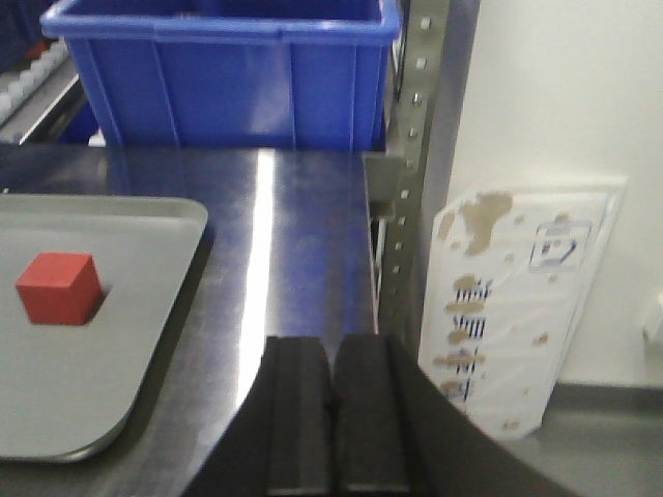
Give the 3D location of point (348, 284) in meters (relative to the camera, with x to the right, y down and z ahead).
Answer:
(0.013, 0.038, 0.375)

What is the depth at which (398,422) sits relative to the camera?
0.276 ft

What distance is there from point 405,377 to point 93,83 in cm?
54.2

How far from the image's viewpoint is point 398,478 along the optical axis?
0.241ft

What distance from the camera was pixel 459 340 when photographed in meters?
0.925

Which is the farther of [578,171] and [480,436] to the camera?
[578,171]

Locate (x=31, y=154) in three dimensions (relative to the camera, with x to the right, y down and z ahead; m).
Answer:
(-0.317, -0.082, 0.550)

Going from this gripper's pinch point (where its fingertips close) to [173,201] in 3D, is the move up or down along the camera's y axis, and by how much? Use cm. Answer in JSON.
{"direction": "up", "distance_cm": 5.6}

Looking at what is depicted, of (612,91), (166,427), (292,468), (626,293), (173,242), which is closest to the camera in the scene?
(292,468)

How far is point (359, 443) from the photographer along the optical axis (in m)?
0.082

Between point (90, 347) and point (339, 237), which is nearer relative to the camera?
point (90, 347)

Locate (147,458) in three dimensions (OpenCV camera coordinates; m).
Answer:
(-0.093, 0.115, 0.263)

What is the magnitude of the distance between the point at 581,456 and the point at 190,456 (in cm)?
99.3

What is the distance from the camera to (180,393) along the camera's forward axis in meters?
0.296

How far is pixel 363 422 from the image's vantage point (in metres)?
0.086

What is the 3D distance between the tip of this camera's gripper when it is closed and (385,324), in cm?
78.0

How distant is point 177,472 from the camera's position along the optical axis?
257 millimetres

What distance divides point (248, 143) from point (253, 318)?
0.280 m

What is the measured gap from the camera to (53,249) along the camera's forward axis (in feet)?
1.323

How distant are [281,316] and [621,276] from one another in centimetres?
76.7

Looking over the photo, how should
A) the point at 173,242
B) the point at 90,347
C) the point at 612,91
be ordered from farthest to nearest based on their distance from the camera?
the point at 612,91
the point at 173,242
the point at 90,347

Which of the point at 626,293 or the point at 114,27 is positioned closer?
the point at 114,27

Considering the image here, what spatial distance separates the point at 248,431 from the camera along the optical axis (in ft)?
0.269

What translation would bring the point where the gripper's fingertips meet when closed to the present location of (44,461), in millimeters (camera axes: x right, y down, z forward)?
(-137, 80, 128)

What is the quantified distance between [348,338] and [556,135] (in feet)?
2.429

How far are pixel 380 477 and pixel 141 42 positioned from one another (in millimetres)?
515

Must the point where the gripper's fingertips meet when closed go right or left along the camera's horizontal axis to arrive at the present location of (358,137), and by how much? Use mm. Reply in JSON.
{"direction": "right", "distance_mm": 30}
